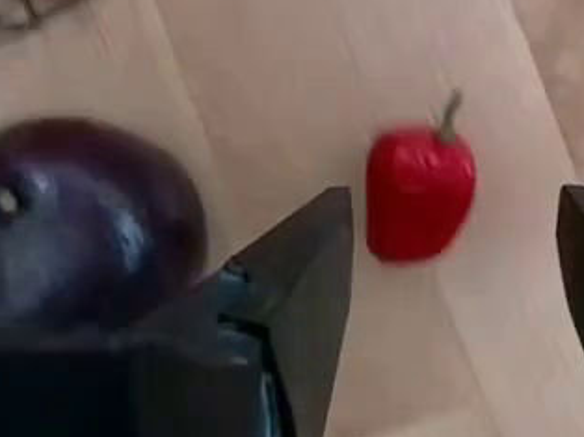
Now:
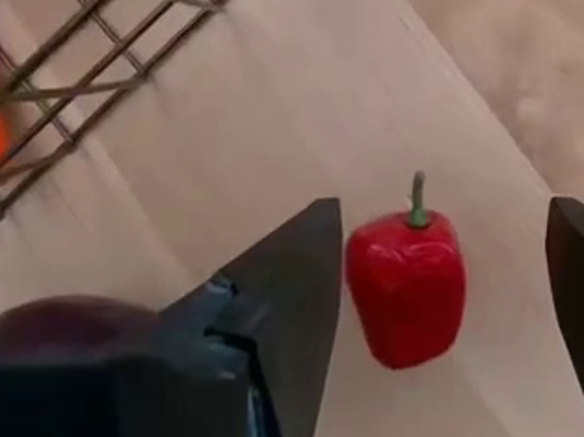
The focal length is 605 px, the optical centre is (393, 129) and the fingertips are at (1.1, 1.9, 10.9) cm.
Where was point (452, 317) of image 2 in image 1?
[452, 228]
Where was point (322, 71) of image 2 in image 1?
out of view
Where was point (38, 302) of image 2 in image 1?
[59, 121]
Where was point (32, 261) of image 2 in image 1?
[54, 78]
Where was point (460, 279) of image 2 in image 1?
[468, 198]
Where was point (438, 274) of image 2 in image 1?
[451, 189]
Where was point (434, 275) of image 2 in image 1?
[448, 189]
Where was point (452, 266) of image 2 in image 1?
[465, 186]
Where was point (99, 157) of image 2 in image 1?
out of view
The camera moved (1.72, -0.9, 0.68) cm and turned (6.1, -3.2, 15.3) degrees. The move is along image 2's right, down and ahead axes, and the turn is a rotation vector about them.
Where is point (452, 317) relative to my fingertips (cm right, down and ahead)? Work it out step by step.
In image 1: (452, 228)
Lens distortion: small
With the camera's turn undone = (452, 228) rotated by (-6.1, 3.2, -15.3) degrees = (521, 271)
Parallax in x = 521 - 452 = 69 px
Pixels from centre = 521 - 393 = 128 px
Depth = (focal length × move right - pixels from centre × move ahead) / parallax = (605 × 1.72 - 128 × 0.68) / 69 = (1040.6 - 87.04) / 69 = 953.56 / 69 = 13.8 cm
Right of the camera = (x - centre x) × depth / focal length = (452 - 393) × 13.8 / 605 = 1.3 cm
Down from the camera = (y - centre y) × depth / focal length = (317 - 129) × 13.8 / 605 = 4.3 cm
From the fingertips = (right, down, depth) - fingertips = (1.3, 4.3, 13.8) - (1.1, 1.9, 10.9) = (0.2, 2.4, 2.9) cm
Between the fingers? no
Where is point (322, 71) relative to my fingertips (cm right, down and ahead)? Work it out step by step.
In image 1: out of view, so can't triangulate
Depth ≈ 16.7 cm
Right of the camera = (x - centre x) × depth / focal length = (322 - 393) × 16.7 / 605 = -2.0 cm
Down from the camera = (y - centre y) × depth / focal length = (71 - 129) × 16.7 / 605 = -1.6 cm
From the fingertips = (right, down, depth) - fingertips = (-2.0, -1.6, 16.7) - (1.1, 1.9, 10.9) = (-3.1, -3.5, 5.8) cm
Between the fingers? no
